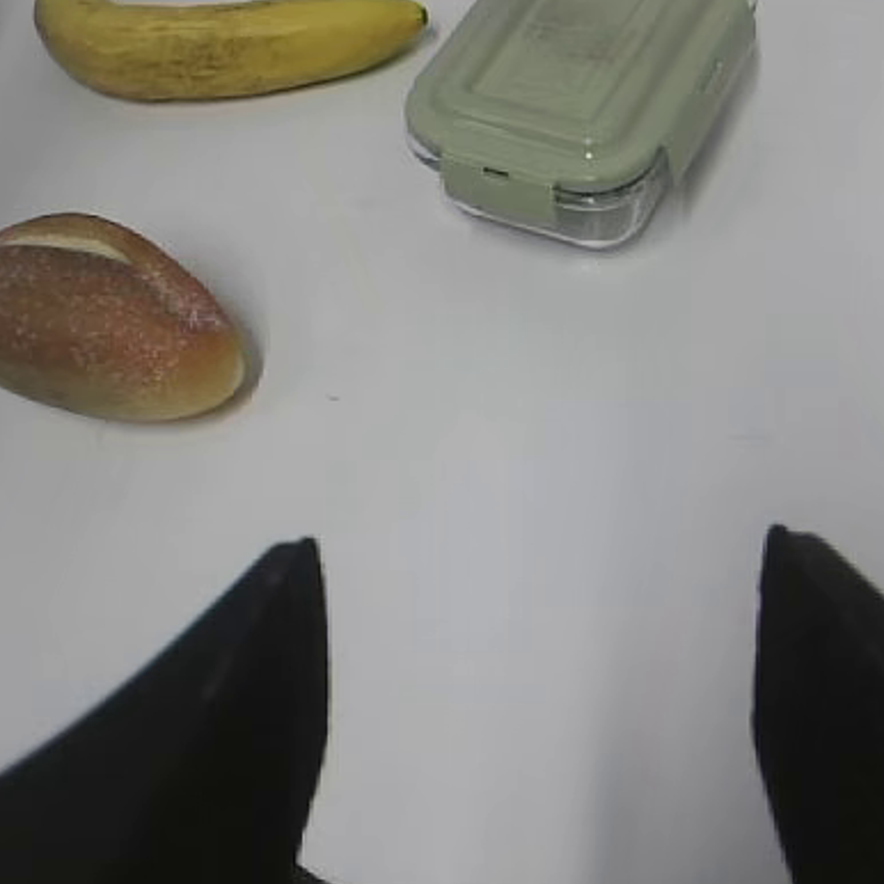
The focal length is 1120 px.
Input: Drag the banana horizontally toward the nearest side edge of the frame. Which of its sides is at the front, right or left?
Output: Left.
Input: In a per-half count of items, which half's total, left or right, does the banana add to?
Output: Left.
